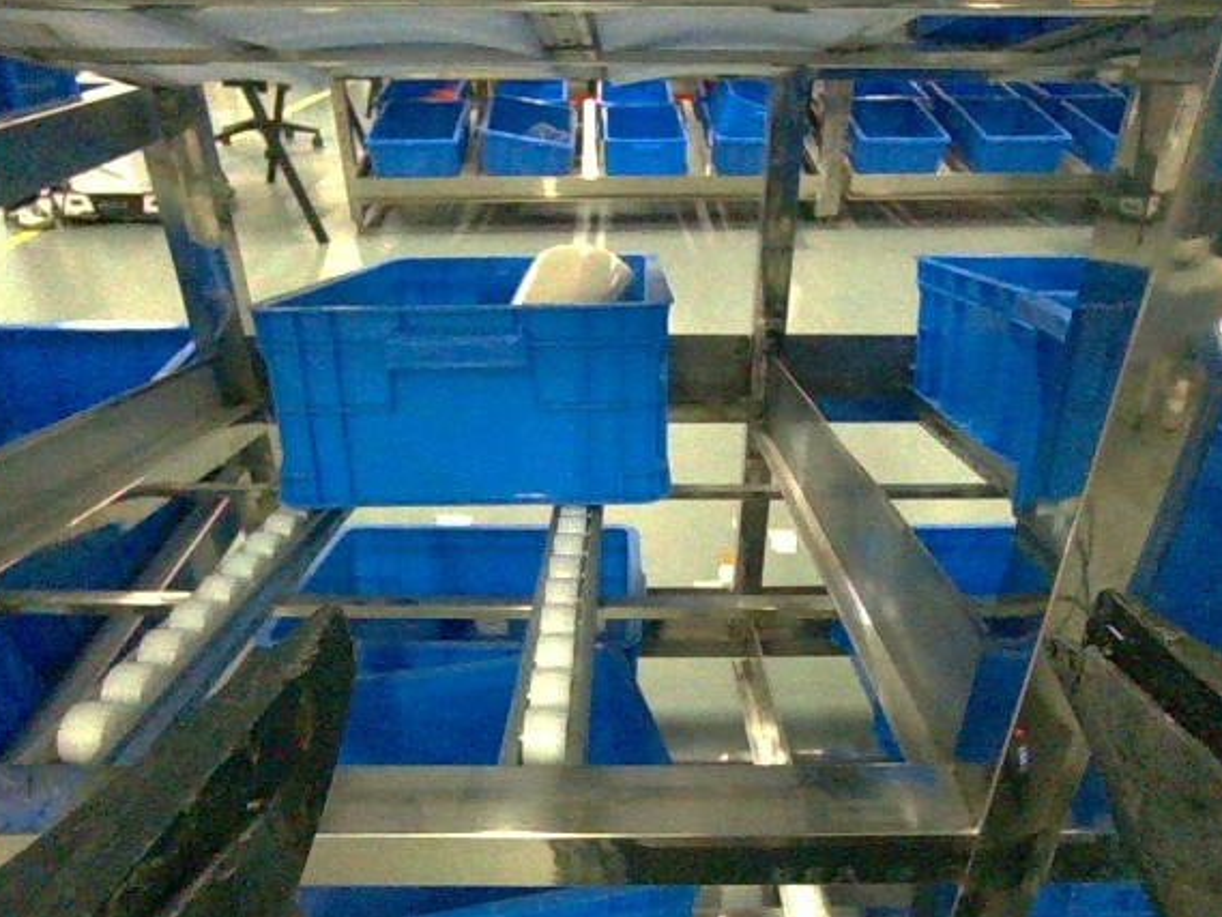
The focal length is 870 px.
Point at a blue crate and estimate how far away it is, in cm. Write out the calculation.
Pixel: (512, 404)
Edges: (272, 384), (667, 378)
Size in the image = √((667 − 272)² + (384 − 378)²) = 395 px
True size ≈ 30.0 cm
Distance = focal length × true size / size in the image = 870 × 30.0 / 395 = 66.1 cm
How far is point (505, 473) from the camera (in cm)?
68.4
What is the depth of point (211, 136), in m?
0.935
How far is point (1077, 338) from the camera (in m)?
0.294
